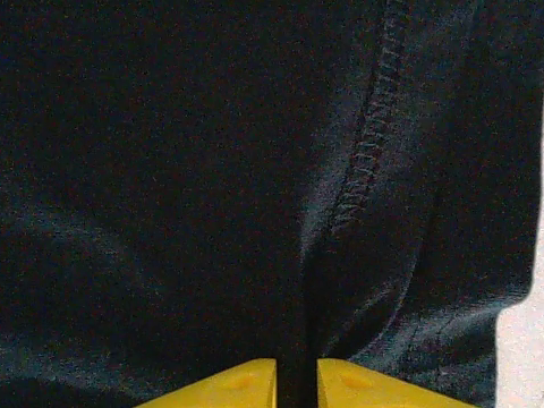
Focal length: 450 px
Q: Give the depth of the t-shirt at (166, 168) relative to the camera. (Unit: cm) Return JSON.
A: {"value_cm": 9.4}
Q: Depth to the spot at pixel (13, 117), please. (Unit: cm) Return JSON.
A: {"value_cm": 9.2}
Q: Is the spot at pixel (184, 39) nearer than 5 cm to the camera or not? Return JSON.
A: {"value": false}
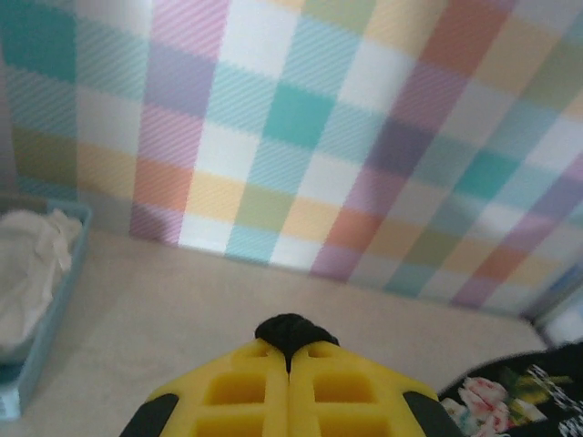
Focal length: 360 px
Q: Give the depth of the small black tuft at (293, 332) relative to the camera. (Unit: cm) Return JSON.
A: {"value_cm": 8.5}
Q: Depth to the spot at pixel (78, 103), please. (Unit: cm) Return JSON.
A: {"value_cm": 49.6}
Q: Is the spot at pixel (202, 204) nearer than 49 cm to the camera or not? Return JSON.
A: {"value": false}
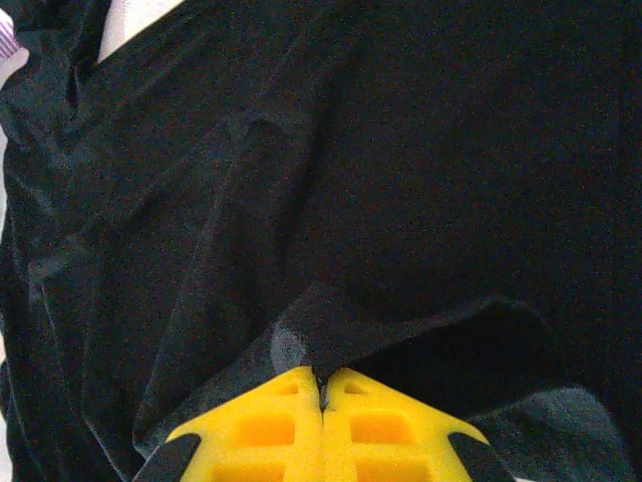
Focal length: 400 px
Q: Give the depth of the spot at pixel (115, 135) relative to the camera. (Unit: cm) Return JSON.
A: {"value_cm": 36.1}
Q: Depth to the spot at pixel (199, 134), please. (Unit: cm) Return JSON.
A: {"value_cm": 31.3}
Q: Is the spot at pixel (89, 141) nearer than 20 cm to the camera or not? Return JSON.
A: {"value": false}
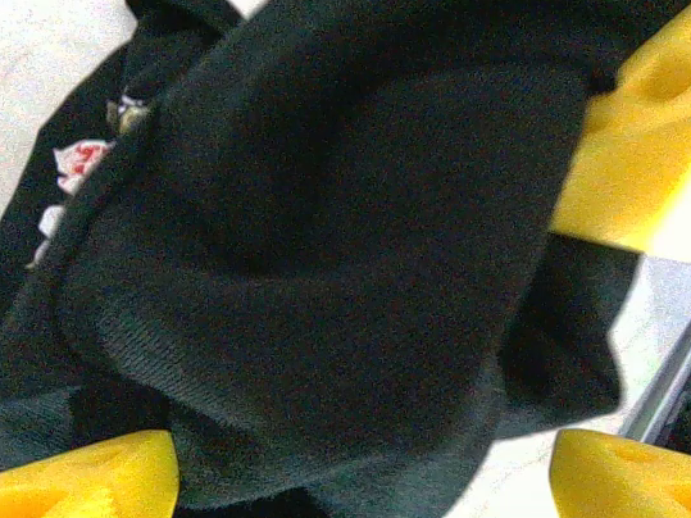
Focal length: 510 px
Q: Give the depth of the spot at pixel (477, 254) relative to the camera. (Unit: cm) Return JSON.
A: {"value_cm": 7.1}
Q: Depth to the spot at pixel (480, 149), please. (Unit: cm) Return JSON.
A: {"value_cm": 7.5}
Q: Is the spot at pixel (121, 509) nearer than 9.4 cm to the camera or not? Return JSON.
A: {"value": true}
